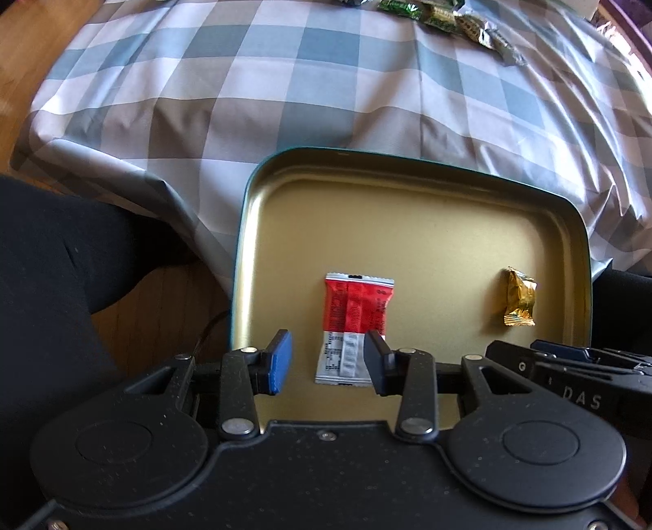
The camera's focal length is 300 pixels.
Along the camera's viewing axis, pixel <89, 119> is 218 mm out.
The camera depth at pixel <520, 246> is 236 mm.
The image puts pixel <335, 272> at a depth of 215 mm.
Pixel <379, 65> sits 262 mm from the camera.
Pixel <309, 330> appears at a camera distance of 205 mm.
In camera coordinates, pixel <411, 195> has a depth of 229 mm.
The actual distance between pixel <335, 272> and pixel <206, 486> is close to 179 mm.
